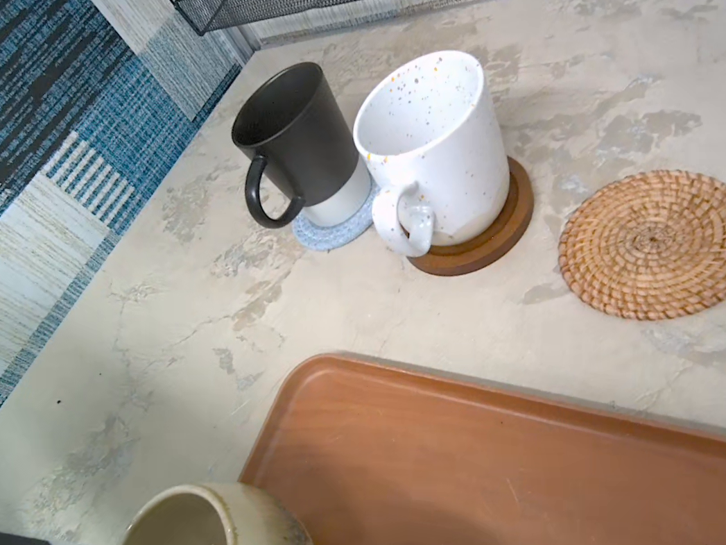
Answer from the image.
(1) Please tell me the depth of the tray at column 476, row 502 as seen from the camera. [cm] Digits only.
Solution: 26.5
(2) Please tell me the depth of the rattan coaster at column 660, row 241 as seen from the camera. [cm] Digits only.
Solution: 28.9
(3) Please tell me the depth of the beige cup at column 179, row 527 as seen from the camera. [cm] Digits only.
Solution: 25.6
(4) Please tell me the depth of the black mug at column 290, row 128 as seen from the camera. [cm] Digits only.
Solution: 34.9
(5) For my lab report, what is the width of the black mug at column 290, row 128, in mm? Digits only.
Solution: 82
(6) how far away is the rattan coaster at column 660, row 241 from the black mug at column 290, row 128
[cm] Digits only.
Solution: 26.2
